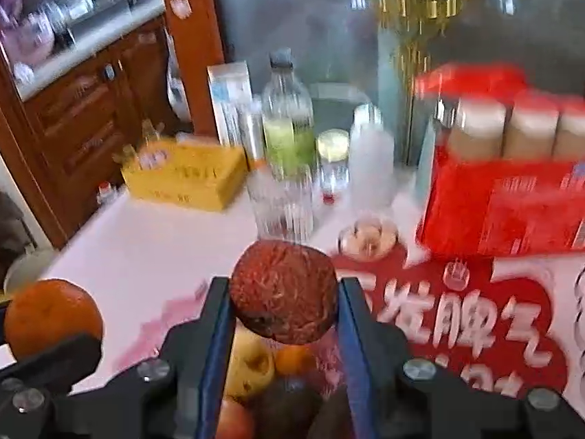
Q1. If the wrinkled dark-red fruit near (x=280, y=284) were set centered on the yellow box near (x=196, y=175), would some of the yellow box near (x=196, y=175) still show around it when seen from above? Return JSON.
A1. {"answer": "yes"}

Q2. When the yellow box near (x=196, y=175) is dragged toward the photo's centre, which side of it trails, right or left? Return JSON.
A2. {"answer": "left"}

